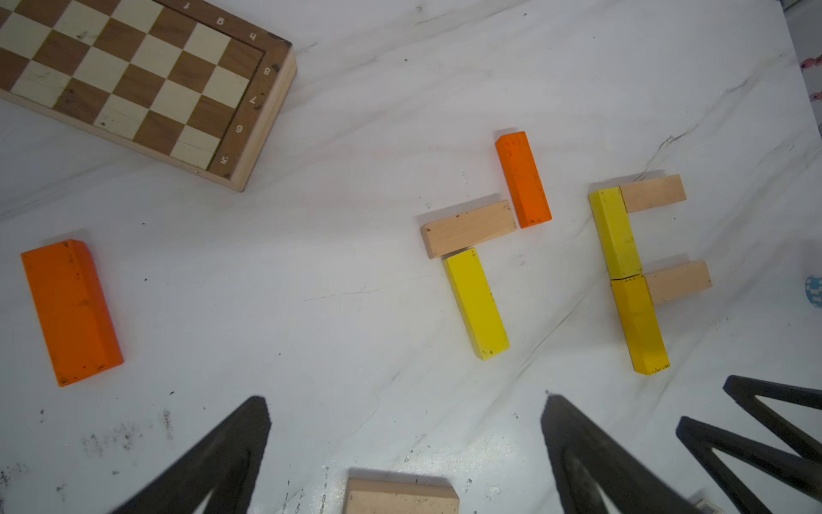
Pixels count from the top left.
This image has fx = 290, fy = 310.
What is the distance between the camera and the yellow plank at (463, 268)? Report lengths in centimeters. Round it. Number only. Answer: 26
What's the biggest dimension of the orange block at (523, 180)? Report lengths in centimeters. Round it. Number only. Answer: 9
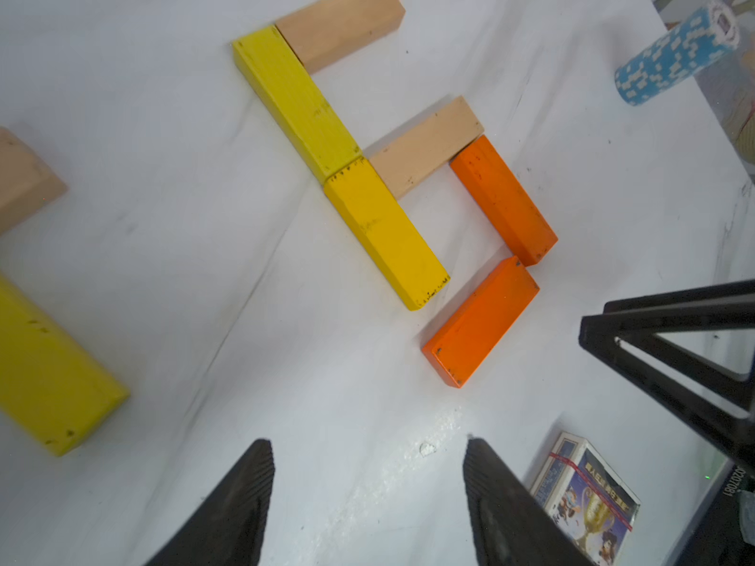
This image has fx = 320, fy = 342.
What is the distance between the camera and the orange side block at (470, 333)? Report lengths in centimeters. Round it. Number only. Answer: 20
